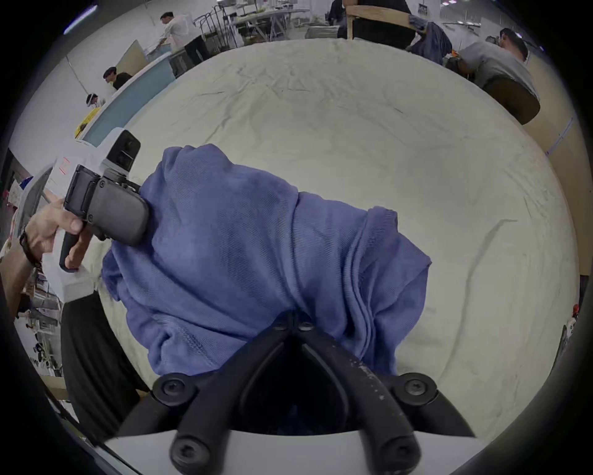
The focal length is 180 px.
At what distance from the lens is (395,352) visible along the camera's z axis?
0.087m

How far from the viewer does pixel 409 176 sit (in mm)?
133

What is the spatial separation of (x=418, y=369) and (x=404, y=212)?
0.122m

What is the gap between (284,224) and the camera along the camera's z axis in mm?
111

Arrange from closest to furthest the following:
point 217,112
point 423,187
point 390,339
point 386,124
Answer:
point 390,339
point 423,187
point 386,124
point 217,112

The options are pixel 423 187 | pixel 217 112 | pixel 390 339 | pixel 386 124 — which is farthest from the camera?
pixel 217 112

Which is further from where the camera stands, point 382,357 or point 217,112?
point 217,112

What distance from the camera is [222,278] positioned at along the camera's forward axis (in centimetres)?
10.6

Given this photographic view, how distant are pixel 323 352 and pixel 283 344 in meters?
0.020

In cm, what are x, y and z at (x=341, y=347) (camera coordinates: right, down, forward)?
(2.0, 4.9, 6.7)

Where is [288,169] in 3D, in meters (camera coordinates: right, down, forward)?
(-0.008, -0.063, 0.151)

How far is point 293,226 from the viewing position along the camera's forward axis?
11.1cm

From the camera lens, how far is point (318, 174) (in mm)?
144

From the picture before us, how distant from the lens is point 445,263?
4.09 inches

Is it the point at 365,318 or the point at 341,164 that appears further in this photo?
the point at 341,164

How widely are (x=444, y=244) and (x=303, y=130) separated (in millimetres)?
176

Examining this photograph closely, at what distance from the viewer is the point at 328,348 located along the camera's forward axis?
67 mm

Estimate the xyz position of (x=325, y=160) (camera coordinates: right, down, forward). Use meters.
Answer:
(0.026, -0.071, 0.149)

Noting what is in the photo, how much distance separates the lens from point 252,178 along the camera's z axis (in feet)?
0.381

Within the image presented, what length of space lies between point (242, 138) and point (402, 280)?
0.692 feet

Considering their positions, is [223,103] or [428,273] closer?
[428,273]

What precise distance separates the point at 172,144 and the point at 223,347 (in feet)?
0.957

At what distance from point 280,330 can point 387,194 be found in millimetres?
127
